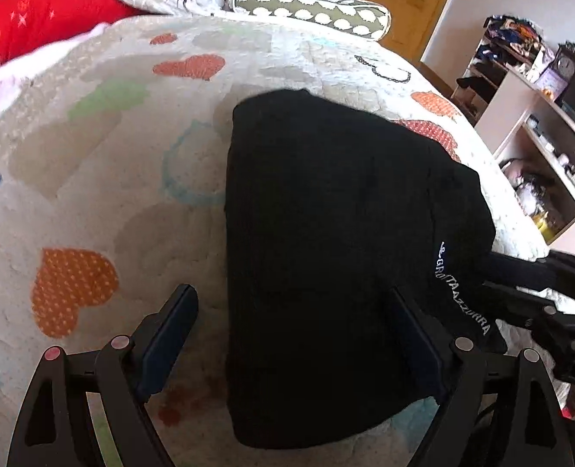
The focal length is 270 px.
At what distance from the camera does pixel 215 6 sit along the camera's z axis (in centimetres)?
47.2

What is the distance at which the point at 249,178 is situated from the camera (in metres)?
0.127

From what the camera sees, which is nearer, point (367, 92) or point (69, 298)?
point (69, 298)

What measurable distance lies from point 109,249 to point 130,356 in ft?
0.266

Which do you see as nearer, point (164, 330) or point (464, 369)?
point (464, 369)

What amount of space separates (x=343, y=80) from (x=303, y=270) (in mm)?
306

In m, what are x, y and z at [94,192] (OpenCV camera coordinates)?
(-0.129, -0.026, 0.143)

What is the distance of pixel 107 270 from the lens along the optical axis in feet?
0.387

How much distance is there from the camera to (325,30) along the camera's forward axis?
18.86 inches

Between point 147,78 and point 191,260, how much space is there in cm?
24.4

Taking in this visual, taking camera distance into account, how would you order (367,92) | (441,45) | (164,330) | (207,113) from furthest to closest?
(441,45) → (367,92) → (207,113) → (164,330)

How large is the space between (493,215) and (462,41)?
275.1 cm

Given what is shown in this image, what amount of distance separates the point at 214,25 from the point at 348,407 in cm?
53.1

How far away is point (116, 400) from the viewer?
0.048 meters

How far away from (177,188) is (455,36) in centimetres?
304.1

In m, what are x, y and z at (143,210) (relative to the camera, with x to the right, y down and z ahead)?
(-0.086, -0.013, 0.143)

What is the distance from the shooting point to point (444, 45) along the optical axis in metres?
1.926

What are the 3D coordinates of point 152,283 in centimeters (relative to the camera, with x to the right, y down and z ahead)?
(-6.8, 2.6, 12.1)

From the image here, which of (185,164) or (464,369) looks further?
(185,164)

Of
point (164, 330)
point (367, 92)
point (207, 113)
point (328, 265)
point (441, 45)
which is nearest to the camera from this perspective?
point (164, 330)

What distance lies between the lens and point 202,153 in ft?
0.587

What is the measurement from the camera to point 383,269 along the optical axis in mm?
115

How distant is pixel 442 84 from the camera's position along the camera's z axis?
2034 mm
